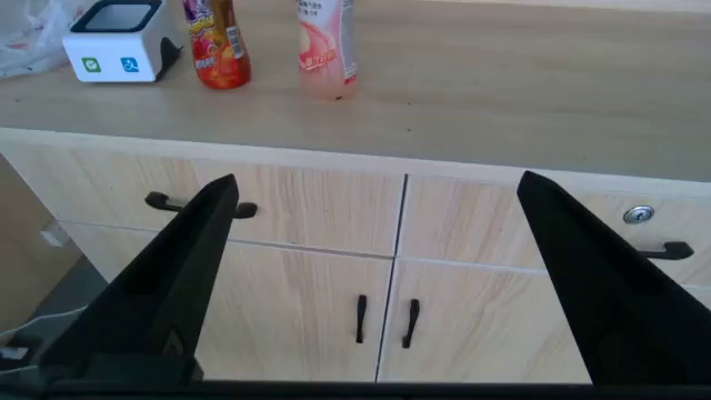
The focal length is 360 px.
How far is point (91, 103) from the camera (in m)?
0.43
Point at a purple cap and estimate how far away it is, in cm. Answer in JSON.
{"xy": [217, 45], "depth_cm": 39.9}
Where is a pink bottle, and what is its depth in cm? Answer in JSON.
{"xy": [326, 47], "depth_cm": 36.6}
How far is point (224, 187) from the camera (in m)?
0.11
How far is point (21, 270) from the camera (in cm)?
124.7
